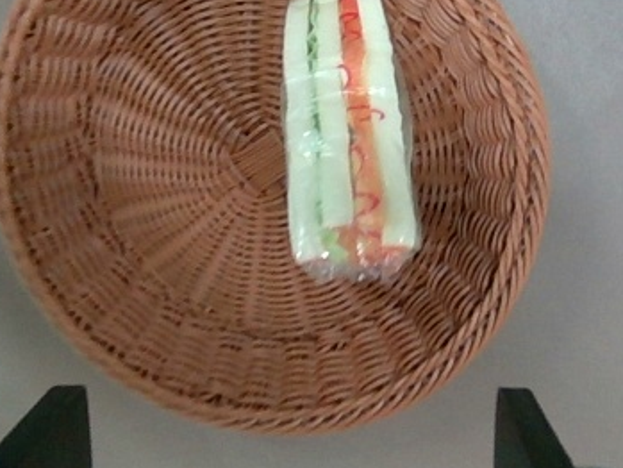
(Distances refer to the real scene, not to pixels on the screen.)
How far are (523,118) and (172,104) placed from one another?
19.2cm

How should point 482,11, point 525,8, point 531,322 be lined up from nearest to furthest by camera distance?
point 482,11 → point 525,8 → point 531,322

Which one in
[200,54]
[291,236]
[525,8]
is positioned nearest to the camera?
[291,236]

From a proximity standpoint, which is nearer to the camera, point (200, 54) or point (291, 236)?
point (291, 236)

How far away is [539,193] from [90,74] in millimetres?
253

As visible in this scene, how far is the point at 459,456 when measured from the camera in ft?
1.44

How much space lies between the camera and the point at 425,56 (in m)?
0.35

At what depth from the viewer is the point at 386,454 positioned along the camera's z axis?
0.45 meters

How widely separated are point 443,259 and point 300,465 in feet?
0.57

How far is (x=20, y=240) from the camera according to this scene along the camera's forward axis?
0.39 meters

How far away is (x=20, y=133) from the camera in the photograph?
0.38 m

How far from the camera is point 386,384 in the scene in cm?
37.6

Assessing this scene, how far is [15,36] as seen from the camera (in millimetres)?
349

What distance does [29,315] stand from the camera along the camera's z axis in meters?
0.47

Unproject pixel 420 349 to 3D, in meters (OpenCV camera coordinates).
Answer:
(0.058, 0.061, 0.371)

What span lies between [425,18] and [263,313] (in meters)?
0.19

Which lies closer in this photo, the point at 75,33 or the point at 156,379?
the point at 75,33

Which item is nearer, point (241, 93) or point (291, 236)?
point (291, 236)

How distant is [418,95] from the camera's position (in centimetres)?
35.9

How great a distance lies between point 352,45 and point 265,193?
114mm

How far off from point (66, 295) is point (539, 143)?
0.881 feet

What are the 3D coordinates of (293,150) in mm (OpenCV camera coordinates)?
(-7, -35, 289)

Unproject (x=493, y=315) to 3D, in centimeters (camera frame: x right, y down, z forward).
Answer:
(9.1, 4.0, 34.6)
